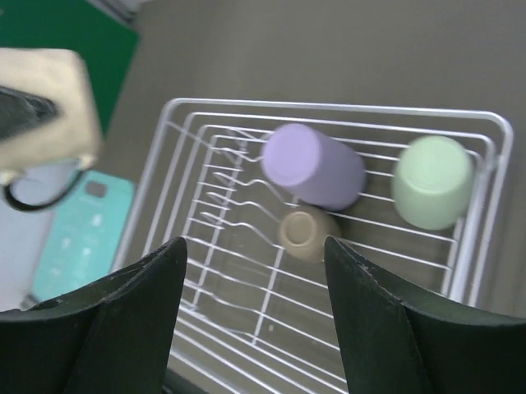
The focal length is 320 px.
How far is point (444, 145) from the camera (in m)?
0.263
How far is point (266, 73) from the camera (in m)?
0.530
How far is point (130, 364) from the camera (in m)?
0.083
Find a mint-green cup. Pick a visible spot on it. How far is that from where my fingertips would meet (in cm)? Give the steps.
Where the fingertips would meet: at (254, 243), depth ≈ 14.9 cm
Mint-green cup: at (431, 186), depth ≈ 26.1 cm
Ahead = object depth − fingertip depth = 26.1 − 14.9 = 11.2 cm
Right of the fingertips ≈ 14.2 cm
Down from the fingertips ≈ -3.1 cm
Total distance = √(ahead² + right² + down²) = √(11.2² + 14.2² + (-3.1)²) = 18.3 cm
